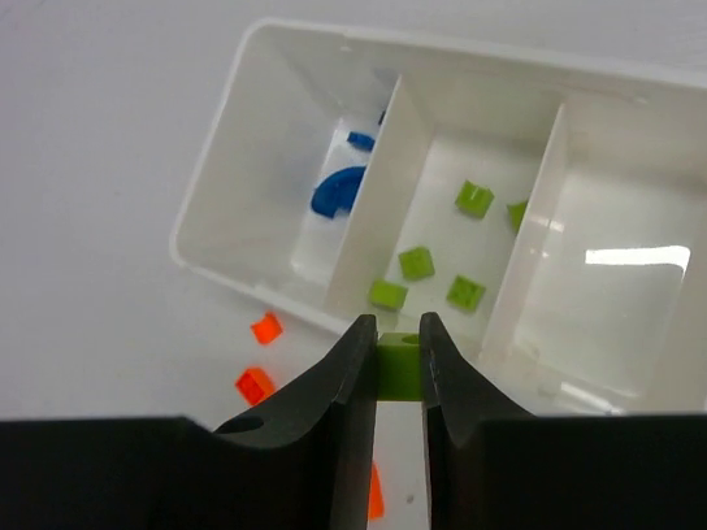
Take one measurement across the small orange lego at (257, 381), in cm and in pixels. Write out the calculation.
Physical size ≈ 2.0 cm
Edges: (242, 394), (266, 375)
Apparent size = √((266 - 242)² + (394 - 375)²) = 31 px
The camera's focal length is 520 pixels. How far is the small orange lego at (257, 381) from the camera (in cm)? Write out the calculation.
Depth = focal length · physical size / apparent size = 520 · 2.0 / 31 = 33.5 cm
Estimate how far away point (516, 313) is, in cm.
27.9
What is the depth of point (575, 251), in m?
0.286
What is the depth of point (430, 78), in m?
0.265
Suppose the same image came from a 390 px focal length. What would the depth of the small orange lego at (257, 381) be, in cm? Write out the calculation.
Depth = focal length · physical size / apparent size = 390 · 2.0 / 31 = 25.2 cm
